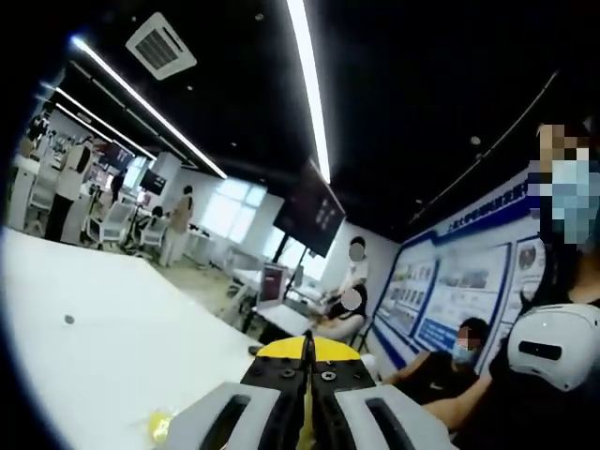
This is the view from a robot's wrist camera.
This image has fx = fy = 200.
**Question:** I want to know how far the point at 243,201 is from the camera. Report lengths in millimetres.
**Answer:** about 5024 millimetres

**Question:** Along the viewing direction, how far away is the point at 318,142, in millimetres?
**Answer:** about 2133 millimetres

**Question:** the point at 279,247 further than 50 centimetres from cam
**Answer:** yes

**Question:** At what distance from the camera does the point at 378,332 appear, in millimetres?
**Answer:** about 3191 millimetres

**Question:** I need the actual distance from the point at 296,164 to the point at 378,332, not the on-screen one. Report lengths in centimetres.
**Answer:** about 355.4 centimetres

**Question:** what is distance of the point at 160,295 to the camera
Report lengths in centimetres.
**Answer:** about 69.8 centimetres

